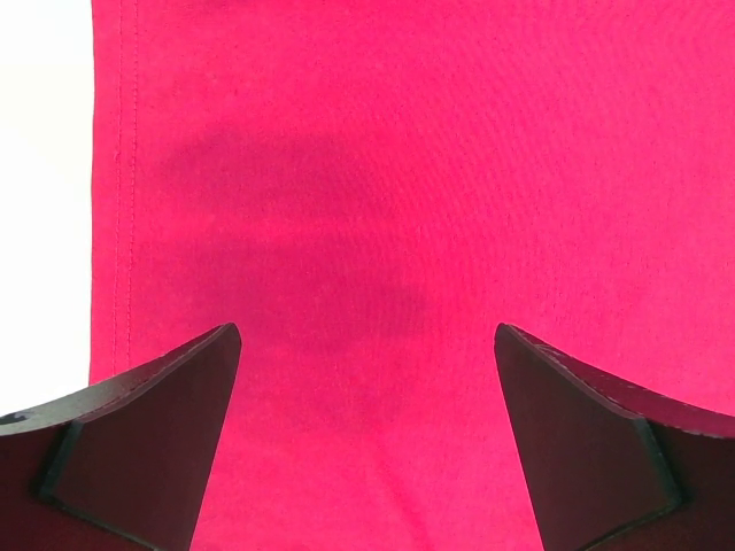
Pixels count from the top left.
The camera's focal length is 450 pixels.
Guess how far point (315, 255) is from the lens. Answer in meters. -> around 0.207 meters
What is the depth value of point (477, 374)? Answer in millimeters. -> around 207 millimeters
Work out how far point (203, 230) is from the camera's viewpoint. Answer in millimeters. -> around 208 millimeters
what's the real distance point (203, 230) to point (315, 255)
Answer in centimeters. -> around 5.3 centimeters
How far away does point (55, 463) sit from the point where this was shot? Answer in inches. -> around 2.5 inches
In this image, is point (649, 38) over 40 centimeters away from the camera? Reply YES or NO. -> NO
